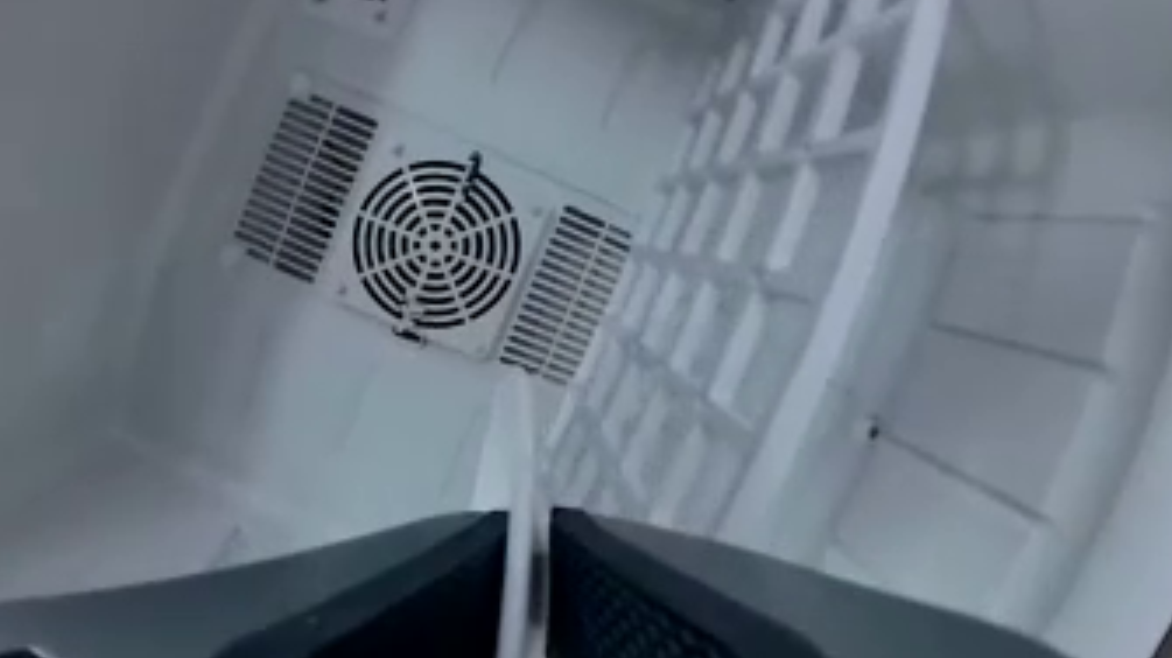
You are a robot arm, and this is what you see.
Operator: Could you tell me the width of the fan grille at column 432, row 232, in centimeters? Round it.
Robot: 8
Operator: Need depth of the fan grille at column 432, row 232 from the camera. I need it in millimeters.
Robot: 245
